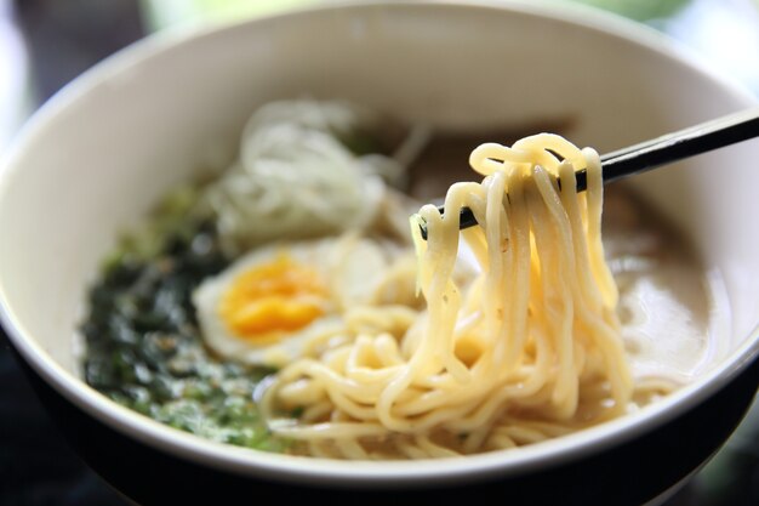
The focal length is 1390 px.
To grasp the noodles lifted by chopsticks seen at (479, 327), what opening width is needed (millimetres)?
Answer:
65 millimetres or so.
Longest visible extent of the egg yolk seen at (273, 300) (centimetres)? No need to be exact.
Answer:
Somewhere around 3 centimetres.
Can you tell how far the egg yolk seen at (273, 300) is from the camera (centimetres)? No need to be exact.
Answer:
39 centimetres from the camera.
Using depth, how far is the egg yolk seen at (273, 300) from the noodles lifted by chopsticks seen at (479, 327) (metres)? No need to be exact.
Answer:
They're about 0.07 metres apart.
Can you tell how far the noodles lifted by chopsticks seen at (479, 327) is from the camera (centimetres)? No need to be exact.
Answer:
35 centimetres, roughly.
